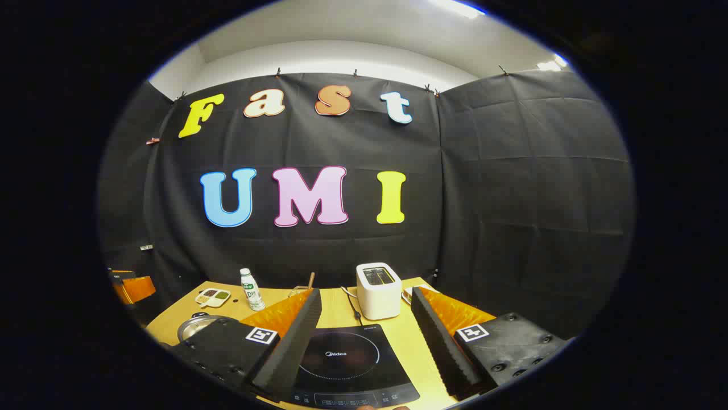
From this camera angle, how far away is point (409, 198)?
106.5 centimetres

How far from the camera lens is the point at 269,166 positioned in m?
0.824

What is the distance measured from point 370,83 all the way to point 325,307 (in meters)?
1.567

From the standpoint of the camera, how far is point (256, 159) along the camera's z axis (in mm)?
794

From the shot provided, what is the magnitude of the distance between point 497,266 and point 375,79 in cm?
164.6

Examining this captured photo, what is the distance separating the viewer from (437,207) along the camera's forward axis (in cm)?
112.6

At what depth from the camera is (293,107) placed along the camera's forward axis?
2.837 feet

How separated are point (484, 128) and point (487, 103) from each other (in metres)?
0.219

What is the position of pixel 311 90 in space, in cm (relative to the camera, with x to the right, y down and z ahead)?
(-34.5, -87.6, 90.7)

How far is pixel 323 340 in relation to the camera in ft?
1.155

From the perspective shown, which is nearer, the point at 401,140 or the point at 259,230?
the point at 259,230

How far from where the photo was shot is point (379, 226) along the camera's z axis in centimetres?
100.9

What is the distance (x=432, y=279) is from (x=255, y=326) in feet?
4.196

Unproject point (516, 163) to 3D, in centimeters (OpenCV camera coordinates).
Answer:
(78.6, -27.2, 66.5)

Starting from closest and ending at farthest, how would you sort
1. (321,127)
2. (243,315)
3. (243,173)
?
(243,315), (243,173), (321,127)

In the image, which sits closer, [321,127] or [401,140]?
[321,127]

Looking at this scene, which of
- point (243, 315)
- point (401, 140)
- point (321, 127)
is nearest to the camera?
point (243, 315)

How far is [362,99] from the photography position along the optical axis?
100.3 cm

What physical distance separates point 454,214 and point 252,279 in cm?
113.5

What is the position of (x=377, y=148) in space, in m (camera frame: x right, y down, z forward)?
(0.077, -0.407, 1.020)

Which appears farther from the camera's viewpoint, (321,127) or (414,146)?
(414,146)

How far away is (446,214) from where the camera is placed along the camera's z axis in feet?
3.622

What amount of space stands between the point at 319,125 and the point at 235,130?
506 millimetres
